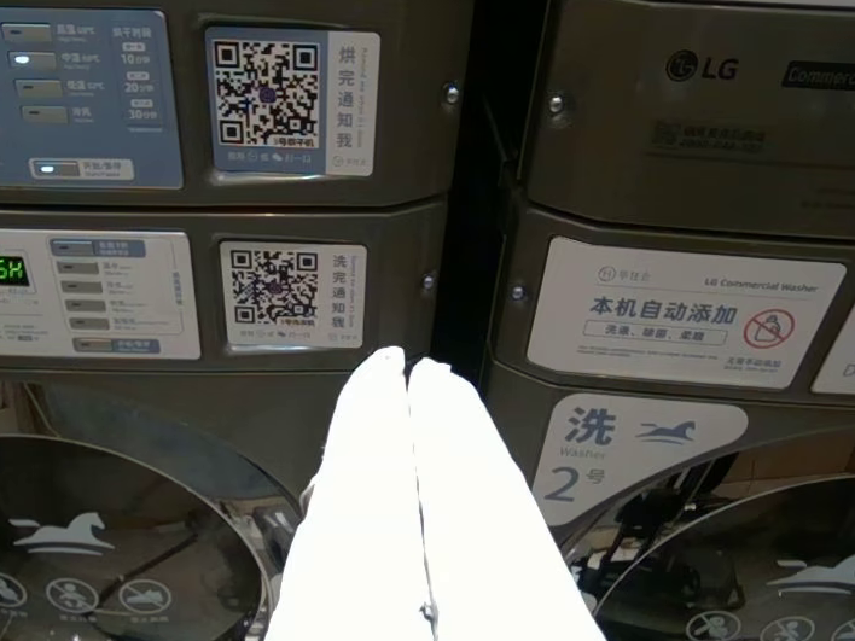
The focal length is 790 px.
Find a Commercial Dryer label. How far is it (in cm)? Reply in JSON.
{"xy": [679, 316], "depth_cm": 55.5}
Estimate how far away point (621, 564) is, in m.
0.740
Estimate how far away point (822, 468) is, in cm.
65.1
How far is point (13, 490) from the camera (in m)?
0.737
